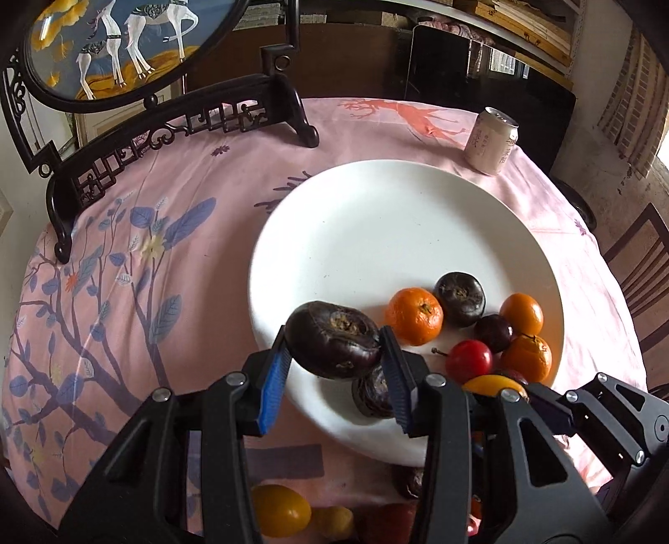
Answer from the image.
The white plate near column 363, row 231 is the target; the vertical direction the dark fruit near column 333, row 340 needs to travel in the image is up.
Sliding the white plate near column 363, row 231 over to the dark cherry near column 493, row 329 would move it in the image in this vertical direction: down.
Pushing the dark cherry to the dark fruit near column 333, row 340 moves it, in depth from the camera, closer
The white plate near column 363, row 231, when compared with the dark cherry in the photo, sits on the left.
